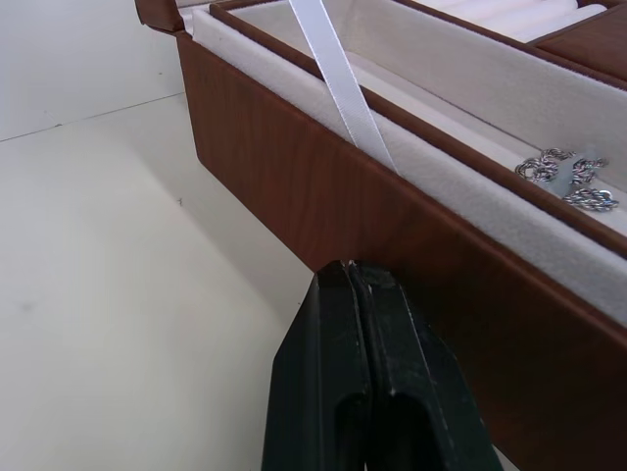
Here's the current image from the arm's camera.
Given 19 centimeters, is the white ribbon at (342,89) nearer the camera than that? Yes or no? Yes.
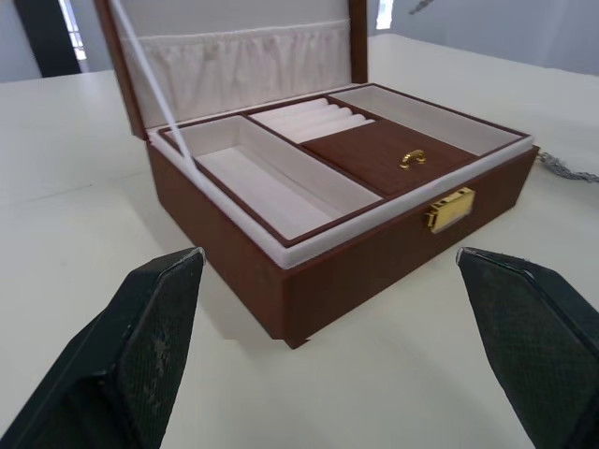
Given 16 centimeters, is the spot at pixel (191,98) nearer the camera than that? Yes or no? No.
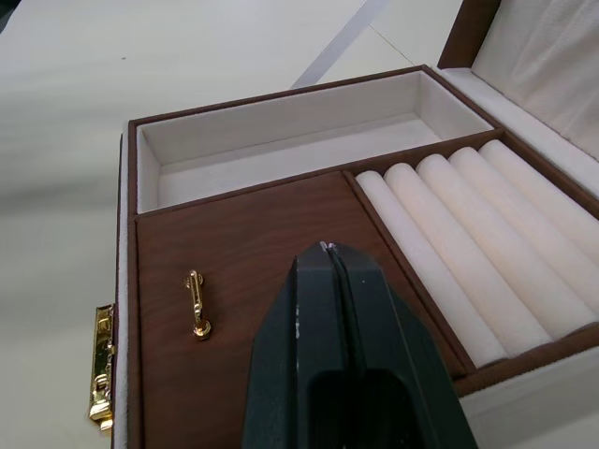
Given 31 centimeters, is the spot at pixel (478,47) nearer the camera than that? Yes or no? Yes.
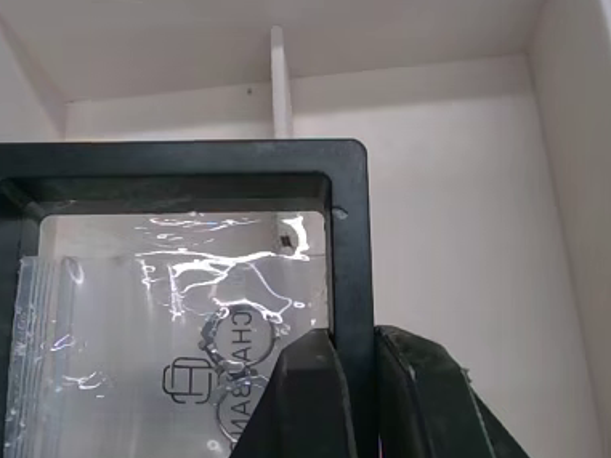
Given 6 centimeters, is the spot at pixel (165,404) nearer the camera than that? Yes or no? No.
